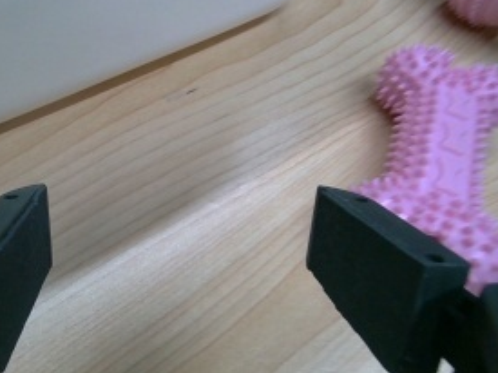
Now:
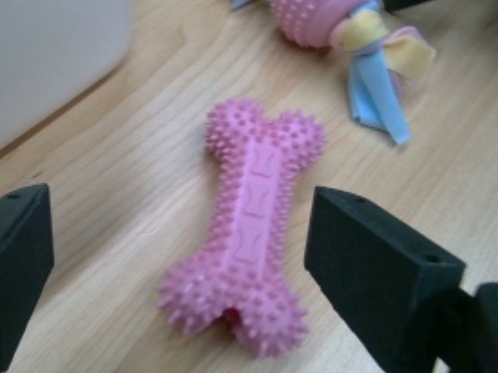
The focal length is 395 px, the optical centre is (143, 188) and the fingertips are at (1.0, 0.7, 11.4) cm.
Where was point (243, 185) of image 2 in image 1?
[437, 121]
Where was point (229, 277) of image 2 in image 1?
[431, 203]
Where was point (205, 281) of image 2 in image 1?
[405, 200]
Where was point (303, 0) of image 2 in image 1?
out of view
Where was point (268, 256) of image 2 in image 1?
[472, 192]
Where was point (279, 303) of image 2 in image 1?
[494, 236]
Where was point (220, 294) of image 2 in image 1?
[421, 216]
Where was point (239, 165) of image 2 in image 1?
[431, 104]
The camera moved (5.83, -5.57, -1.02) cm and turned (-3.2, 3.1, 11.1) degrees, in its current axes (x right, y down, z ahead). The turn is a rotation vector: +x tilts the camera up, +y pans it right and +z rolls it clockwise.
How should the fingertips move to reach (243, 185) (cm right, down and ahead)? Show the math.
Same point in image 1: (437, 121)
Lens distortion: small
Without the rotation = (437, 121) rotated by (3.2, -3.1, -11.1) degrees = (389, 49)
Shift in x = 389 - 243 = 146 px
Pixels from centre = 389 - 143 = 246 px
Depth = (focal length · move right - pixels from centre · move ahead) / shift = (395 · 5.83 - 246 · (-1.02)) / 146 = (2302.85 - (-250.92)) / 146 = 2553.77 / 146 = 17.5 cm
Right of the camera = (x - centre x) · depth / focal length = (243 - 143) · 17.5 / 395 = 4.4 cm
Down from the camera = (y - centre y) · depth / focal length = (185 - 188) · 17.5 / 395 = -0.1 cm
From the fingertips = (right, down, depth) - fingertips = (4.4, -0.1, 17.5) - (1.0, 0.7, 11.4) = (3.4, -0.8, 6.1) cm
Would closing now pinch that exact spot? no
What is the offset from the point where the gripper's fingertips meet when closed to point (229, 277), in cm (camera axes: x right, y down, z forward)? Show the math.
Same point in image 1: (431, 203)
Lens distortion: small
Without the rotation = (431, 203) rotated by (3.2, -3.1, -11.1) degrees = (396, 129)
Shift in x = 396 - 229 = 167 px
Pixels from centre = 396 - 143 = 253 px
Depth = (focal length · move right - pixels from centre · move ahead) / shift = (395 · 5.83 - 253 · (-1.02)) / 167 = (2302.85 - (-258.06)) / 167 = 2560.91 / 167 = 15.3 cm
Right of the camera = (x - centre x) · depth / focal length = (229 - 143) · 15.3 / 395 = 3.3 cm
Down from the camera = (y - centre y) · depth / focal length = (277 - 188) · 15.3 / 395 = 3.4 cm
From the fingertips = (right, down, depth) - fingertips = (3.3, 3.4, 15.3) - (1.0, 0.7, 11.4) = (2.3, 2.7, 3.9) cm
Would closing now pinch that exact spot? no
